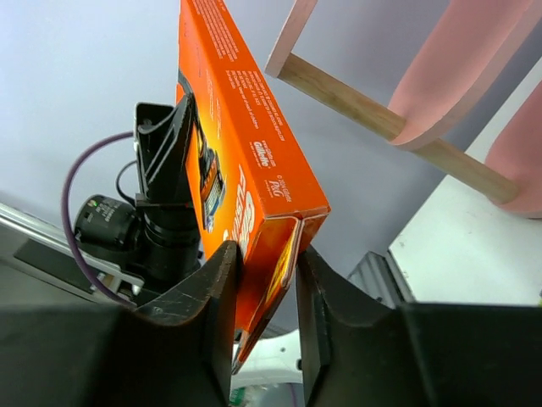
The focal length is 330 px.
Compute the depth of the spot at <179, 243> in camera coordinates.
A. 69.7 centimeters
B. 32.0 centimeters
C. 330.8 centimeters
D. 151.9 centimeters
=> B
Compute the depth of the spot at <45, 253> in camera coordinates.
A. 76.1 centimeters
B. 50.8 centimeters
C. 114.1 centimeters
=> A
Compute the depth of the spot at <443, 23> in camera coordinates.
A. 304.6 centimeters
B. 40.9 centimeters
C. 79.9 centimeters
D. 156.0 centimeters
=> B
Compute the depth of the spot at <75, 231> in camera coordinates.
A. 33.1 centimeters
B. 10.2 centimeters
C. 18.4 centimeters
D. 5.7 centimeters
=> A
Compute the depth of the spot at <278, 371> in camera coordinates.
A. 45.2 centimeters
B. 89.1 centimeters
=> A
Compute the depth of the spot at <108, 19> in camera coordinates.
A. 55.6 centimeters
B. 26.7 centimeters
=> A
